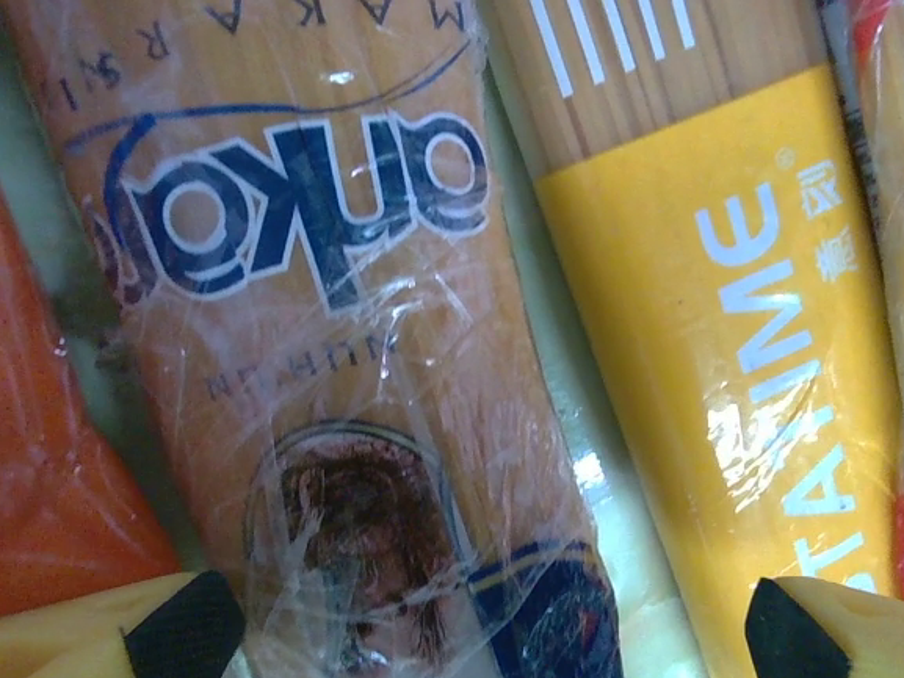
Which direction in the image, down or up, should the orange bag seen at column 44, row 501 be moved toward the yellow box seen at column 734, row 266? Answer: Up
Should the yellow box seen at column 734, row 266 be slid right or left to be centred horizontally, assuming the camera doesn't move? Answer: Left
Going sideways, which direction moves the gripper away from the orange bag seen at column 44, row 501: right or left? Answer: Right
